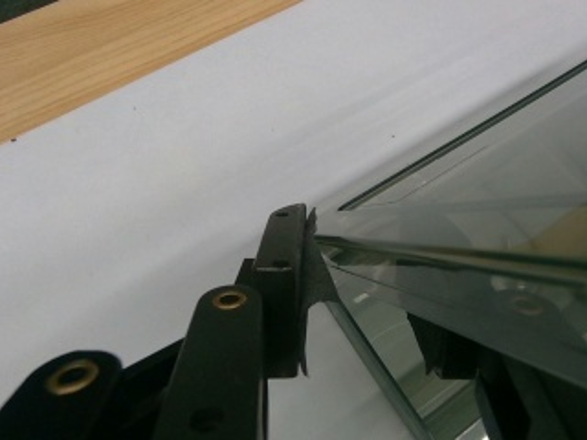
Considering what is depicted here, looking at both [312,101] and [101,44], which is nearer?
[312,101]

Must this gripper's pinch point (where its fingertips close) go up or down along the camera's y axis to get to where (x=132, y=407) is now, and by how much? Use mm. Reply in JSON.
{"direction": "down", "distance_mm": 22}

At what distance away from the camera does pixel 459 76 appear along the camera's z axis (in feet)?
0.689

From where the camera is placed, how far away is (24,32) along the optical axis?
246 mm

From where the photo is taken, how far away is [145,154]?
0.193 metres

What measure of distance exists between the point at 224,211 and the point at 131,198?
0.043 metres

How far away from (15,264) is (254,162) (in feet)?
0.364

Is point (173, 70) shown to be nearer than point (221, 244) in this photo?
No

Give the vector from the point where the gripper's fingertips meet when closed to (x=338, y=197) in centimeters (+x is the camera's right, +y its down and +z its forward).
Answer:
(0.5, -1.8, 7.3)

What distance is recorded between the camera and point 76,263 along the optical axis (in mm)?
175

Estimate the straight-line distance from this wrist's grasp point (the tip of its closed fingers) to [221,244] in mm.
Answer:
81

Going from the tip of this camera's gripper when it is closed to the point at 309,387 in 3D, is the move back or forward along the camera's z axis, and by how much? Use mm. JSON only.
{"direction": "forward", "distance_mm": 44}

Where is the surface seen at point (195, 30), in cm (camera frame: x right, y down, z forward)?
(-6.0, -11.7, 24.8)

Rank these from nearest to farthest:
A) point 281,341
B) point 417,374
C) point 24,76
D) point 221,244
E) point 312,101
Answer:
point 281,341 < point 417,374 < point 221,244 < point 312,101 < point 24,76

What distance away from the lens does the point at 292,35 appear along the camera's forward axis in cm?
21.9

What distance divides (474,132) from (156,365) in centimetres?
18.4

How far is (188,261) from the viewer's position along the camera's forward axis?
17.5cm

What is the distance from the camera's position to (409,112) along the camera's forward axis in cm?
20.2

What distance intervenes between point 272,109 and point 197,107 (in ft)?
0.123

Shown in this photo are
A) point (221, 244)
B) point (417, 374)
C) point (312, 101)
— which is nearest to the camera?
point (417, 374)

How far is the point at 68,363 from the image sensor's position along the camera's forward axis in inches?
2.48

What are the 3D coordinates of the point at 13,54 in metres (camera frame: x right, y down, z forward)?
(-0.163, -0.097, 0.240)

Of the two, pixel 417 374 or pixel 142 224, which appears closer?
pixel 417 374

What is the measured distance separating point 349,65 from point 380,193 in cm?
7.7

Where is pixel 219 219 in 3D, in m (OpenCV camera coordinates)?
(-0.033, 0.000, 0.182)

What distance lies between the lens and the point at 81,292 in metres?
0.171

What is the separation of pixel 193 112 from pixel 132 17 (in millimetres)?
100
